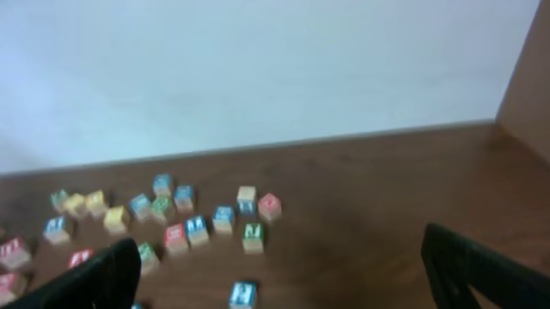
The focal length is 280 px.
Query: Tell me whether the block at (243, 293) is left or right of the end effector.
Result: left
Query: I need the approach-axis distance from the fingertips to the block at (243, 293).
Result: about 182 mm
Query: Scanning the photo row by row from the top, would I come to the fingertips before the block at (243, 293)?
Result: yes
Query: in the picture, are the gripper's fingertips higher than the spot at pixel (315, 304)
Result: yes
